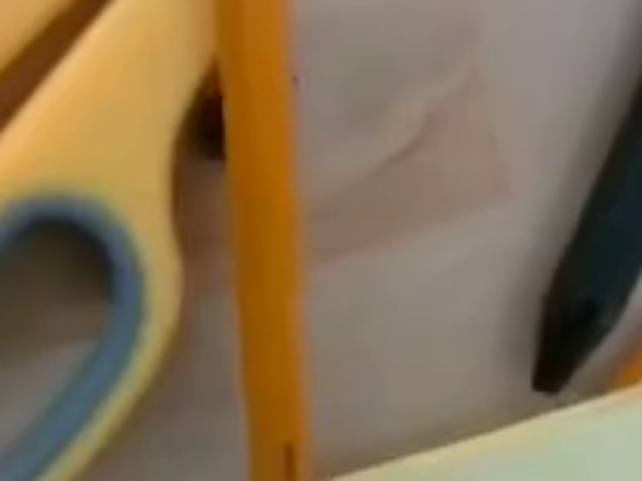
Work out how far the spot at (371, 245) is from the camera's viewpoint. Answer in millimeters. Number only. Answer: 131
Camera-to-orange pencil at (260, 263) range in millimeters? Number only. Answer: 116
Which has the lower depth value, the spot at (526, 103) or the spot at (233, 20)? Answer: spot at (233, 20)
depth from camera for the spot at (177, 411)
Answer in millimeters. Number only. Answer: 129
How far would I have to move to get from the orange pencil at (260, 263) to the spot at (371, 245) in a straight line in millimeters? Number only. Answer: 20
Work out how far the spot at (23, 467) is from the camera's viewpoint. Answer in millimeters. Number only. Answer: 121
